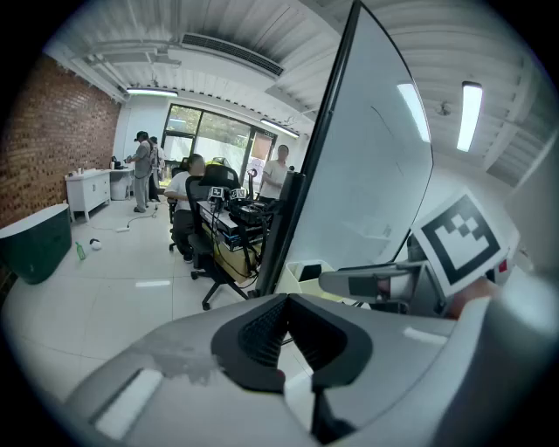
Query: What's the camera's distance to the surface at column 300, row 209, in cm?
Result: 22.6 centimeters.
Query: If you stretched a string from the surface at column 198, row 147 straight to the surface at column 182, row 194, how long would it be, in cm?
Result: Looks like 229.3 centimeters.
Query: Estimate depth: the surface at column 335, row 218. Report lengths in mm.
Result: Maybe 294 millimeters.
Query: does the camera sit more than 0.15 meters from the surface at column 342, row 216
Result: Yes.
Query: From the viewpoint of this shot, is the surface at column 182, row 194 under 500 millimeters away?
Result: No.
